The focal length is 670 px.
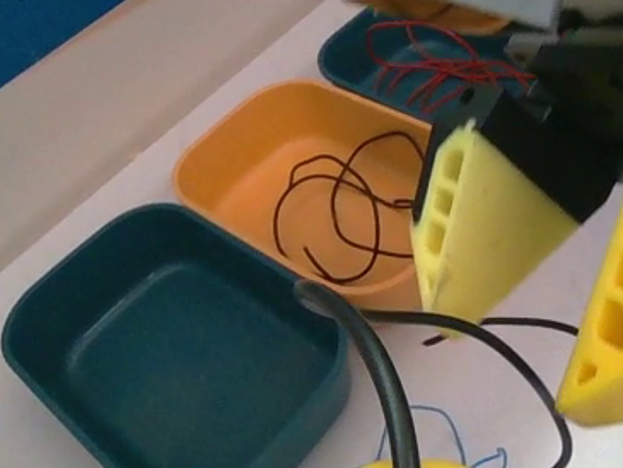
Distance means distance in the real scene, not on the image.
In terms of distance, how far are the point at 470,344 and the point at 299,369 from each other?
0.124 metres

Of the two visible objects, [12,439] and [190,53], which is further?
[190,53]

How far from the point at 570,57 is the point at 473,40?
501 millimetres

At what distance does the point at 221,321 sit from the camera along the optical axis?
533 mm

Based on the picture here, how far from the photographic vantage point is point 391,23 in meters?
0.664

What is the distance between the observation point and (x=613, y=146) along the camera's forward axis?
200 millimetres

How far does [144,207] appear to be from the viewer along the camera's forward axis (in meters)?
0.545

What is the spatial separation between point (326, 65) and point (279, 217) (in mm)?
147

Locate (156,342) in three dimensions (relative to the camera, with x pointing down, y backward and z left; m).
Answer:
(0.084, -0.537, 0.118)

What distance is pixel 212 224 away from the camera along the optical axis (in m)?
0.514

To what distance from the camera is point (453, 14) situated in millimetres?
143

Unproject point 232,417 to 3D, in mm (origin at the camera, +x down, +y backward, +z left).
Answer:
(128, -477, 54)

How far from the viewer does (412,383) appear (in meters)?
0.458

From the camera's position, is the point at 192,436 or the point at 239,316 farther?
the point at 239,316

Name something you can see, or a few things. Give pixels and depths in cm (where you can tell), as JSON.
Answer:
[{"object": "red cable", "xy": [430, 64]}, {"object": "dark cable", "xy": [338, 207]}, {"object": "orange bin", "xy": [241, 147], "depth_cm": 61.3}, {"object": "black cable", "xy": [388, 386]}]

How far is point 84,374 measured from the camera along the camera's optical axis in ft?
1.752

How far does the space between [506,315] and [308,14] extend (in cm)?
47.0

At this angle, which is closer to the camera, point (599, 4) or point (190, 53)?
point (599, 4)
